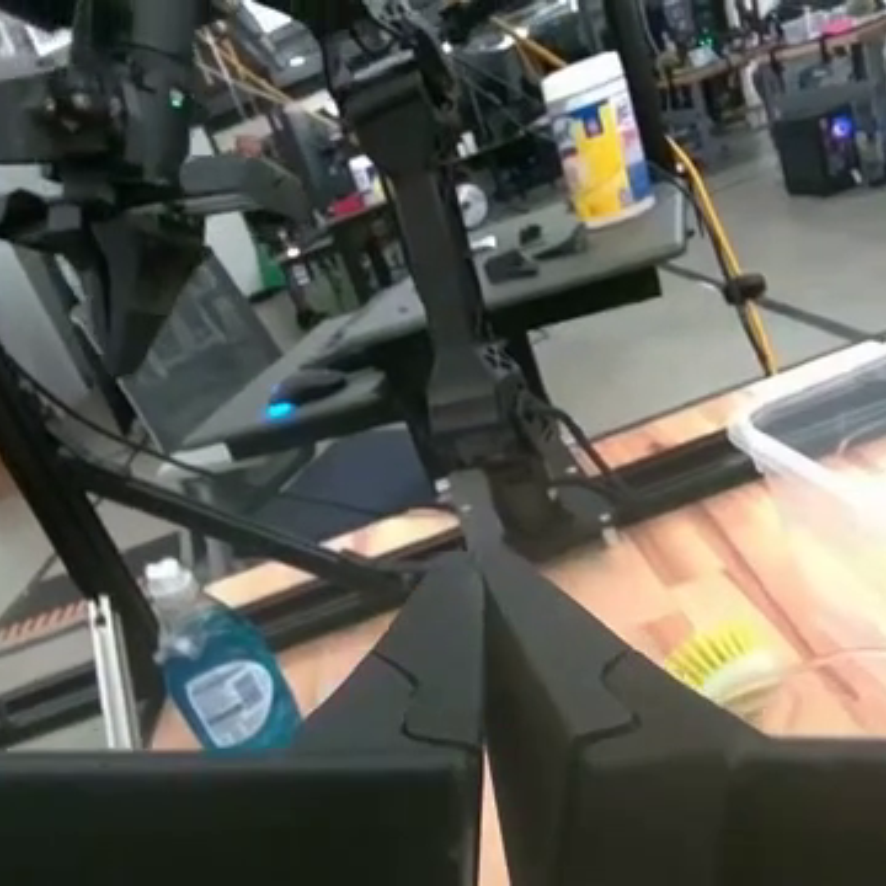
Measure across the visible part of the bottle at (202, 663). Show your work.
Real size ≈ 6.9 cm
Edge pixels: (166, 681), (259, 635)
Size in the image = √((259 - 166)² + (681 - 635)²) = 104 px
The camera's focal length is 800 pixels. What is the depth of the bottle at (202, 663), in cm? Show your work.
Distance from the camera = focal length · real size / size in the image = 800 · 6.9 / 104 = 53.1 cm
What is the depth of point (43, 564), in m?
3.81
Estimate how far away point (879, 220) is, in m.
3.79
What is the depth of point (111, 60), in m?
0.37
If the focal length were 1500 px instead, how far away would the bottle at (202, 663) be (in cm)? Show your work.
Distance from the camera = focal length · real size / size in the image = 1500 · 6.9 / 104 = 99.5 cm
